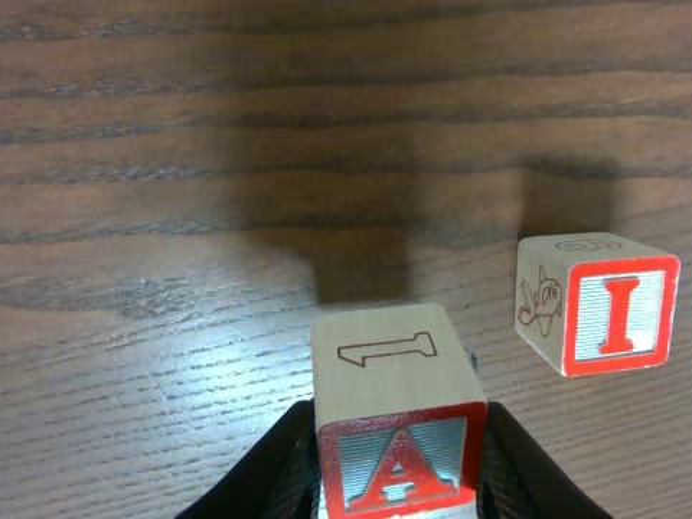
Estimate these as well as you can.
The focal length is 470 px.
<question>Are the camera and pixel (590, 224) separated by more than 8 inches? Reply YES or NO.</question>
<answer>NO</answer>
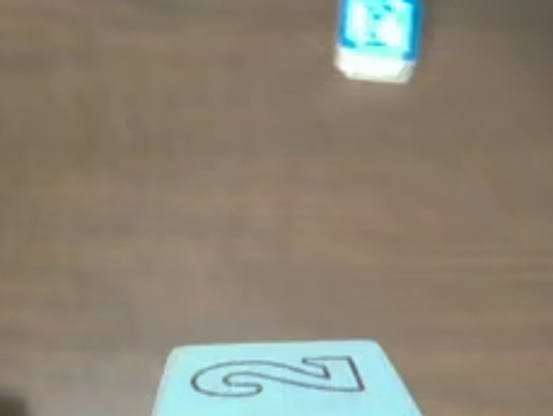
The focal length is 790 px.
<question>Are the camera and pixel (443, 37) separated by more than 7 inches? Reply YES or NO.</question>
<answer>YES</answer>
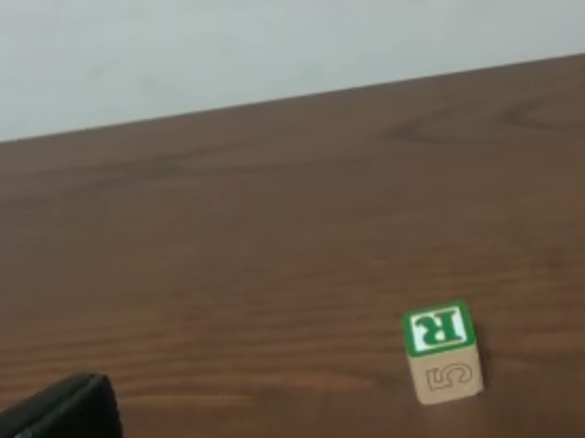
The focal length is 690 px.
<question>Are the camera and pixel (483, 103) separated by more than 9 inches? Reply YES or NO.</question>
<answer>YES</answer>
